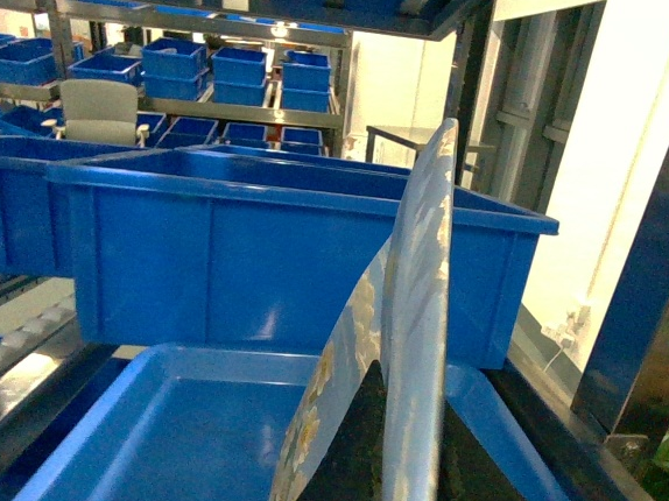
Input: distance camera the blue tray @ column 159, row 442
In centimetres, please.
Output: 36.1 cm
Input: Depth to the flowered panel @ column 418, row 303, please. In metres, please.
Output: 0.081 m
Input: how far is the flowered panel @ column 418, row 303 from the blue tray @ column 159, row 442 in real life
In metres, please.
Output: 0.347 m
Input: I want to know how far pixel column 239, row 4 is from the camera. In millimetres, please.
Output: 913 mm
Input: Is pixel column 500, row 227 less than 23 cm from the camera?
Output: no
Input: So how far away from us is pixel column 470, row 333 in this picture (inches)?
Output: 18.5 in
